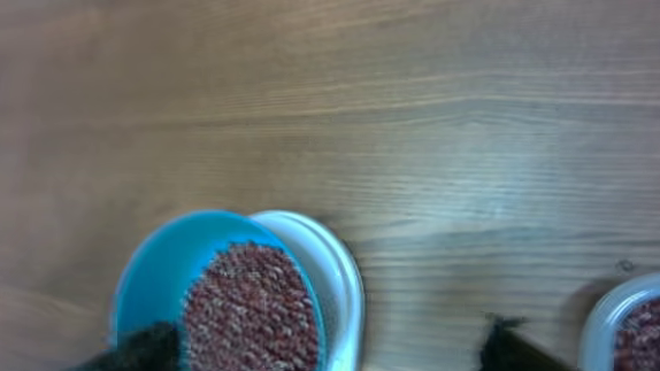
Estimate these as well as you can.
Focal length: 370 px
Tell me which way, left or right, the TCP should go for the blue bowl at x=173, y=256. left
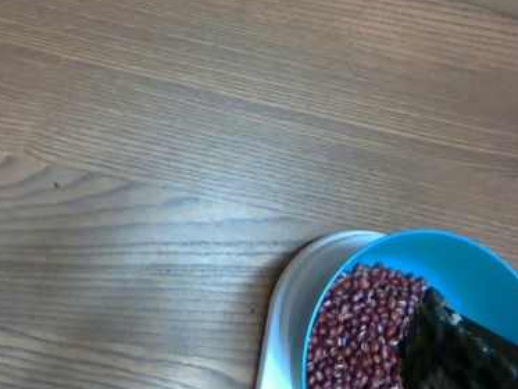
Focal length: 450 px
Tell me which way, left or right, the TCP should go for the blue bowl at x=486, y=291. right
